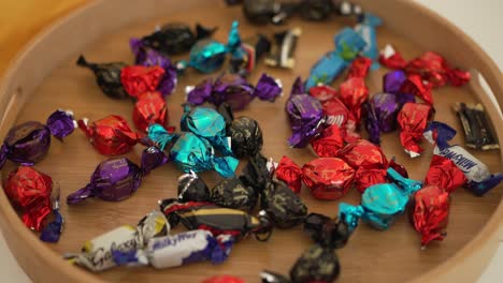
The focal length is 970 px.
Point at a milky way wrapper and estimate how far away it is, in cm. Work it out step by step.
Location: (178, 250)
Edge pixels: (114, 257), (232, 243)
Size in the image = √((232 − 114)² + (257 − 243)²) = 119 px
True size ≈ 7.0 cm
Depth = focal length × true size / size in the image = 970 × 7.0 / 119 = 57.1 cm
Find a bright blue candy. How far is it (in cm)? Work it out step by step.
Location: (200, 155)
Edge pixels: (173, 145), (234, 169)
Size in the image = √((234 − 173)² + (169 − 145)²) = 66 px
True size ≈ 4.3 cm
Depth = focal length × true size / size in the image = 970 × 4.3 / 66 = 63.2 cm
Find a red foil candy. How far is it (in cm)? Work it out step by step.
Location: (320, 177)
Edge pixels: (276, 172), (351, 180)
Size in the image = √((351 − 276)² + (180 − 172)²) = 75 px
True size ≈ 4.8 cm
Depth = focal length × true size / size in the image = 970 × 4.8 / 75 = 62.1 cm
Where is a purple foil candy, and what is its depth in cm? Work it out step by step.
Location: (110, 181)
Edge pixels: (67, 200), (140, 168)
Size in the image = √((140 − 67)² + (200 − 168)²) = 80 px
True size ≈ 5.1 cm
Depth = focal length × true size / size in the image = 970 × 5.1 / 80 = 61.8 cm
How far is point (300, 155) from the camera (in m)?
0.653
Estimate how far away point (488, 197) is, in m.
0.623
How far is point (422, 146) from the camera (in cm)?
65.9
